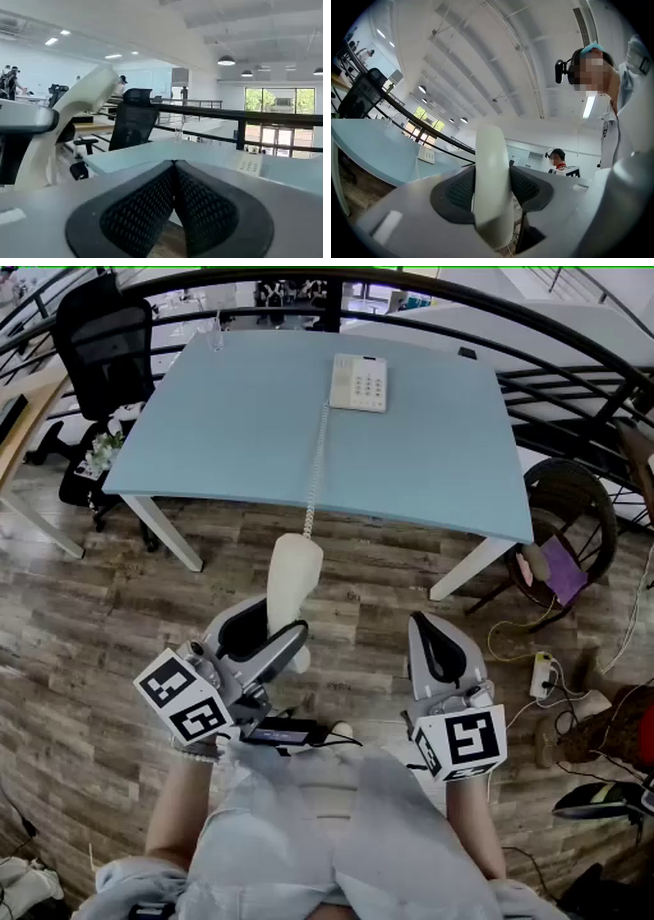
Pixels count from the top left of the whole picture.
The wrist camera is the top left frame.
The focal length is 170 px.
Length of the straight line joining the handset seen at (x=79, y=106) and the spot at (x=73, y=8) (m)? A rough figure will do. approx 3.88 metres
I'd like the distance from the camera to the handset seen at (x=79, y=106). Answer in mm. 196 millimetres.
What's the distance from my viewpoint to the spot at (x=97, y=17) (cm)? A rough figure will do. 317 centimetres or so.
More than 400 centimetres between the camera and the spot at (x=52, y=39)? Yes
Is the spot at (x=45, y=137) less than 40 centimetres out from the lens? Yes
